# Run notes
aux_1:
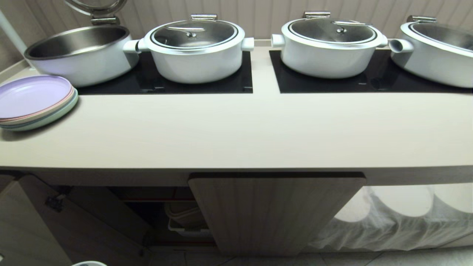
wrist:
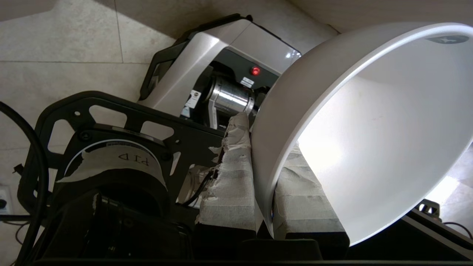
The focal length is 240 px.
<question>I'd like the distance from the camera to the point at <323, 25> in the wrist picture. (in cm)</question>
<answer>103.4</answer>
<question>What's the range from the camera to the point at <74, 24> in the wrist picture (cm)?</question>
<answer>77.9</answer>
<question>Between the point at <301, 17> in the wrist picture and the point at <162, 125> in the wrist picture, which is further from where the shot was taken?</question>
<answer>point at <301, 17> in the wrist picture</answer>
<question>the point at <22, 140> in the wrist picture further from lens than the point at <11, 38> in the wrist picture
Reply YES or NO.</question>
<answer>YES</answer>
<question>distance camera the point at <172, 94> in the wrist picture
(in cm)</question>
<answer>73.2</answer>
